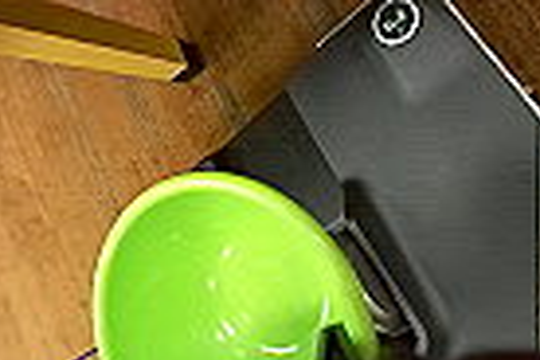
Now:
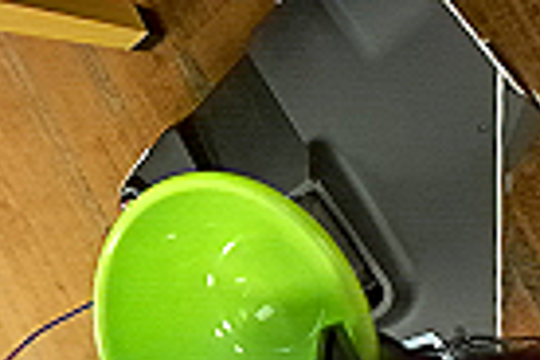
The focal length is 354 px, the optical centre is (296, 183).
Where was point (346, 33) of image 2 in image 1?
[386, 77]
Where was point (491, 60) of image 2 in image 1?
[534, 111]
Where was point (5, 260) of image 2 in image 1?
[33, 274]
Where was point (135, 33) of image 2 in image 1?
[172, 65]
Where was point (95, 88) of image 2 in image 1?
[134, 114]
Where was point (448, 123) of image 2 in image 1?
[489, 171]
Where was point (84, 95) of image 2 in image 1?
[122, 121]
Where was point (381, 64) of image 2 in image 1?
[420, 109]
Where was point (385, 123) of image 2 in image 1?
[423, 167]
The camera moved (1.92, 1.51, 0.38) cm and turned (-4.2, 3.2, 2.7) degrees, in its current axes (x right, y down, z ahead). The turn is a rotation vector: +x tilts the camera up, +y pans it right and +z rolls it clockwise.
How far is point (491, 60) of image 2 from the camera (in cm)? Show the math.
In image 1: (534, 111)
Lens distortion: small
With the camera's turn undone = (534, 111) rotated by (4.2, -3.2, -2.7) degrees = (506, 76)
Shift in y = 76 - 60 = 16 px
Pixels from centre = 76 - 183 = -107 px
Depth = (focal length * move down - pixels from centre * move ahead) / shift = (354 * 1.51 - (-107) * 0.38) / 16 = (534.54 - (-40.66)) / 16 = 575.2 / 16 = 36.0 cm
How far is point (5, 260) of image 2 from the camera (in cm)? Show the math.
In image 1: (33, 274)
Lens distortion: small
With the camera's turn undone = (33, 274) rotated by (4.2, -3.2, -2.7) degrees = (10, 263)
Shift in x = 10 - 5 = 5 px, too small to triangulate
Depth ≈ 153.3 cm
